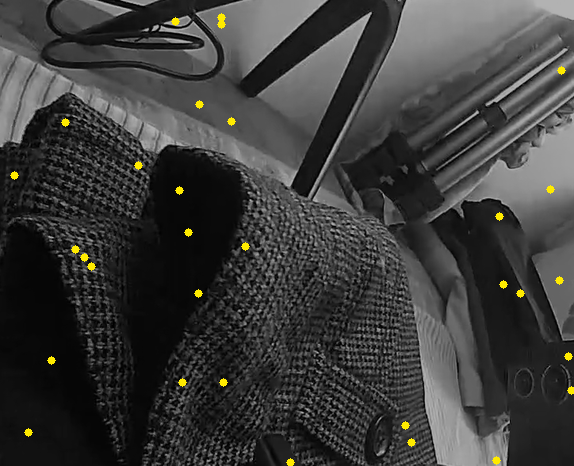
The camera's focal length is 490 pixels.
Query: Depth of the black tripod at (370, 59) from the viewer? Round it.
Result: 24cm
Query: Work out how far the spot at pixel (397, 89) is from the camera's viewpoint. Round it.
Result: 42cm
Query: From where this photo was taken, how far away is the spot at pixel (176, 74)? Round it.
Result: 29cm
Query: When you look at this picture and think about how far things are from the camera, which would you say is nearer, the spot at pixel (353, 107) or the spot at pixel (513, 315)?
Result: the spot at pixel (353, 107)
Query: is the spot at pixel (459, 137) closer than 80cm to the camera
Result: yes
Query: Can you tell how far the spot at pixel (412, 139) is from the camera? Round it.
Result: 43cm
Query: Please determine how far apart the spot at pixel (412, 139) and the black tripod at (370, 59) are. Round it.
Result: 21cm
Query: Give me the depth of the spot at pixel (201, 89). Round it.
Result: 31cm
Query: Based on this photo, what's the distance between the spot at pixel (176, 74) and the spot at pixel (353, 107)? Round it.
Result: 12cm
